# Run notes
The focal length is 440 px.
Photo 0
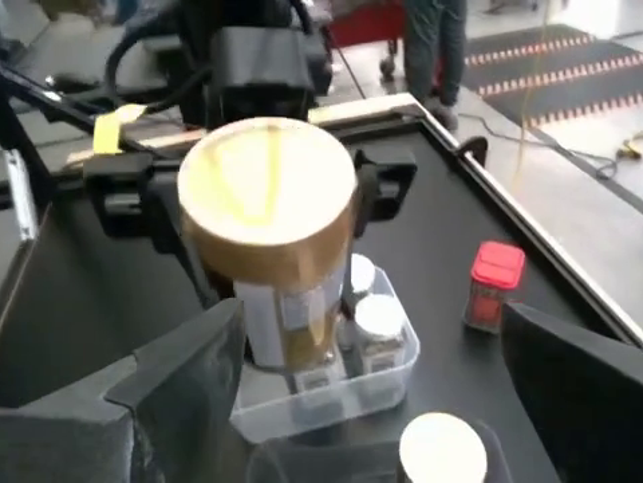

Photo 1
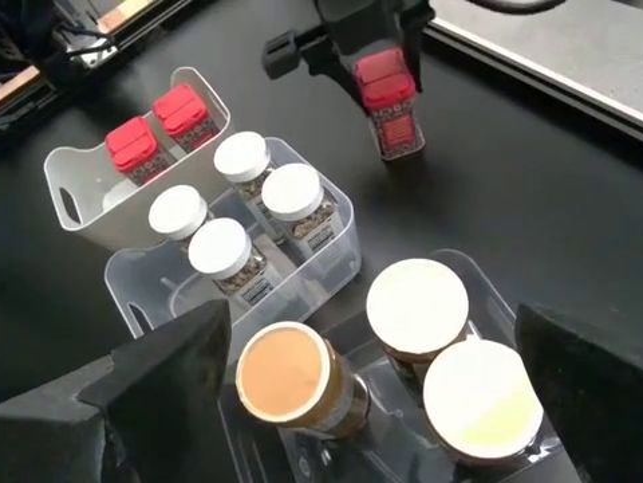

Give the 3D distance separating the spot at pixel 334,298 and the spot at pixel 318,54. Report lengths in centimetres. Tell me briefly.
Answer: Around 21.3cm, point to point.
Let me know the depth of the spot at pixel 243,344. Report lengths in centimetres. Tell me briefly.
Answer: Somewhere near 33.7cm.
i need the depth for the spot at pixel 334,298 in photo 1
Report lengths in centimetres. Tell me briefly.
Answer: About 39.2cm from the camera.
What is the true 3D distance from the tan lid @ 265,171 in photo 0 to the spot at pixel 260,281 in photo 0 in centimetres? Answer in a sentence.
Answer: They're about 3.6cm apart.
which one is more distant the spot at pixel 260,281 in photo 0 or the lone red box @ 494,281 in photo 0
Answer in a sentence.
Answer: The lone red box @ 494,281 in photo 0 is further away.
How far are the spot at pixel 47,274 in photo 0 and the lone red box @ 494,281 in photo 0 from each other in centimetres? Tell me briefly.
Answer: Approximately 62.5cm.
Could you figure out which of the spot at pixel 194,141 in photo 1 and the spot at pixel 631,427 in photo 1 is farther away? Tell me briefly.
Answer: Looks like the spot at pixel 194,141 in photo 1.
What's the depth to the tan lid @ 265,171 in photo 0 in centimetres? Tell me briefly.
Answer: Estimated at 14.3cm.
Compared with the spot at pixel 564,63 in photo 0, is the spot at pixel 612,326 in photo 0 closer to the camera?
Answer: yep
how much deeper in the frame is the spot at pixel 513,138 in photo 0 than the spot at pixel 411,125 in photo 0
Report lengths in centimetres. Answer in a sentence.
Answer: It's 161.8cm deeper.
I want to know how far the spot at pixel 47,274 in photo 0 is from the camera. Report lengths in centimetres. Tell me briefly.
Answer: Depth: 65.3cm.
